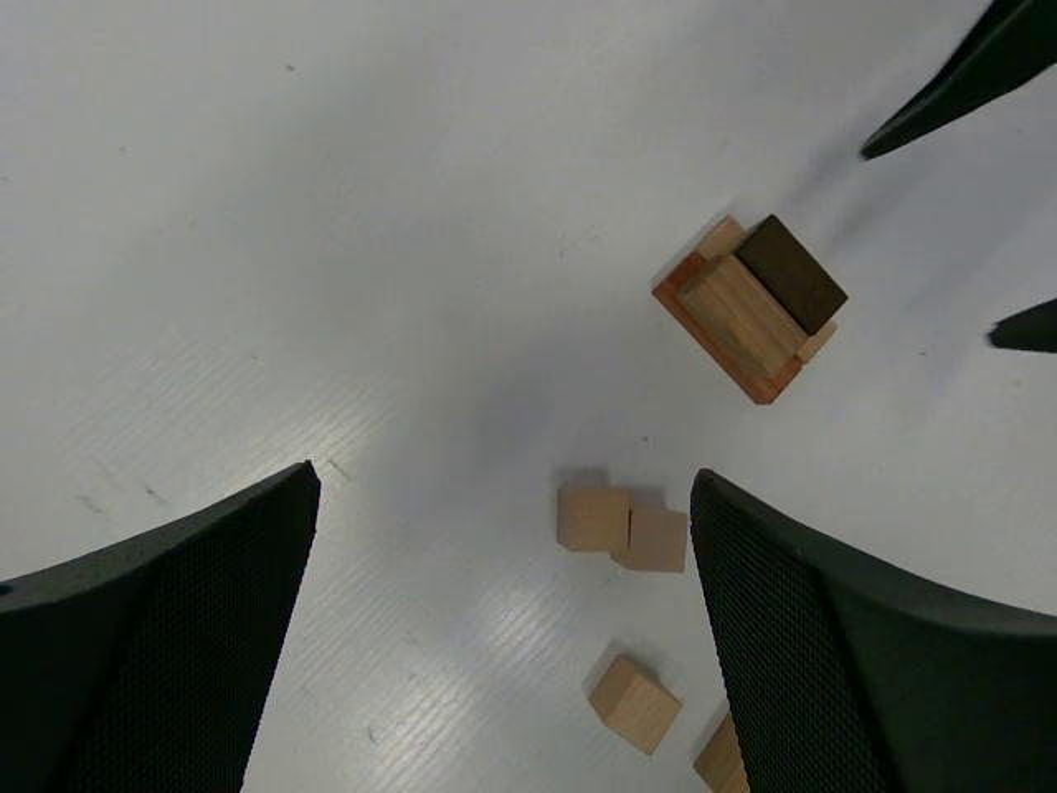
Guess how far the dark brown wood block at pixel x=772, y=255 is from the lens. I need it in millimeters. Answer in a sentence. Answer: The dark brown wood block at pixel x=772, y=255 appears at a camera distance of 324mm.
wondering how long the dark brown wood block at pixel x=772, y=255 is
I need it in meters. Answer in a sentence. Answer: Judging from the image, the dark brown wood block at pixel x=772, y=255 is about 0.060m long.
